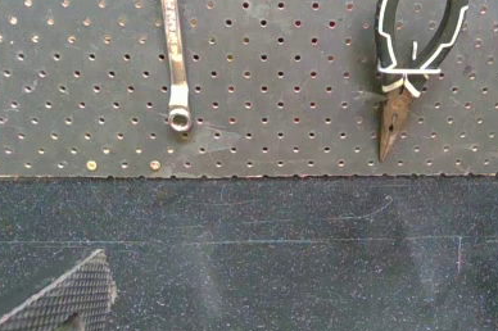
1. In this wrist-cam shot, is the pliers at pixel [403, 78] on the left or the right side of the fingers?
Right
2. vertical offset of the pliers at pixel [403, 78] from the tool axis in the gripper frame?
3.6 cm down
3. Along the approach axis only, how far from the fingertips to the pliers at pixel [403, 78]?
21.7 cm
